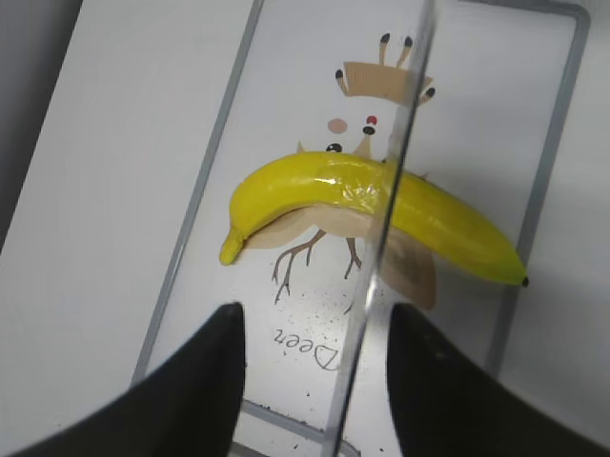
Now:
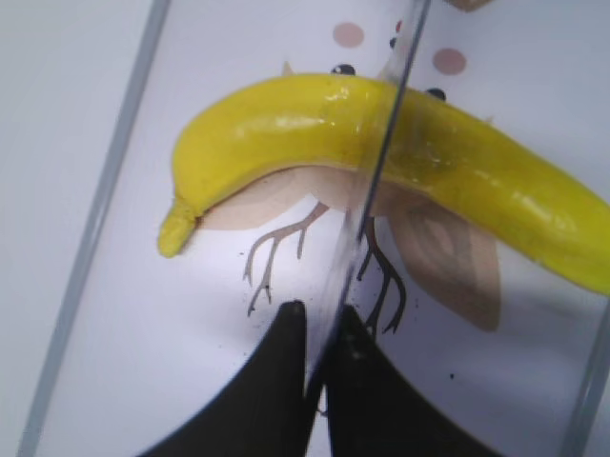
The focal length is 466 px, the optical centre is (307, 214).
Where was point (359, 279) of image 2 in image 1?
[346, 278]
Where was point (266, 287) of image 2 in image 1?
[286, 284]
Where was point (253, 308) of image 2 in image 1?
[278, 299]
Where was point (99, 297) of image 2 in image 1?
[183, 292]
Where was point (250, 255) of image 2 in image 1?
[276, 264]
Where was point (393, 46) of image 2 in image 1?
[362, 133]
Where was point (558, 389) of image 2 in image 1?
[476, 348]
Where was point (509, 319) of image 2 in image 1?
[442, 302]
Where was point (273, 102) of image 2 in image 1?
[288, 170]
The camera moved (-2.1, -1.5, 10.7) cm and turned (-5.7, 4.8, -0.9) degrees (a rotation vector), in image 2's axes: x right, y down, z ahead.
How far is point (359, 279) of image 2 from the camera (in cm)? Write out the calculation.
Same point in image 1: (346, 278)
Lens distortion: small
With the camera's turn undone = (346, 278) rotated by (5.7, -4.8, 0.9) degrees = (306, 231)
Disparity in x = 306 - 359 = -53 px
Pixels from centre = 306 - 307 = -1 px
Depth = (focal length * move right - pixels from centre * move ahead) / disparity = (466 * (-2.1) - (-1) * 10.7) / (-53) = (-978.6 - (-10.7)) / (-53) = -967.9 / (-53) = 18.3 cm
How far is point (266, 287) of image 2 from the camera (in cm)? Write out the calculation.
Same point in image 1: (286, 284)
Lens distortion: small
With the camera's turn undone = (286, 284) rotated by (5.7, -4.8, 0.9) degrees = (246, 237)
Disparity in y = 237 - 287 = -50 px
Pixels from centre = 237 - 214 = 23 px
Depth = (focal length * move down - pixels from centre * move ahead) / disparity = (466 * (-1.5) - 23 * 10.7) / (-50) = (-699 - 246.1) / (-50) = -945.1 / (-50) = 18.9 cm
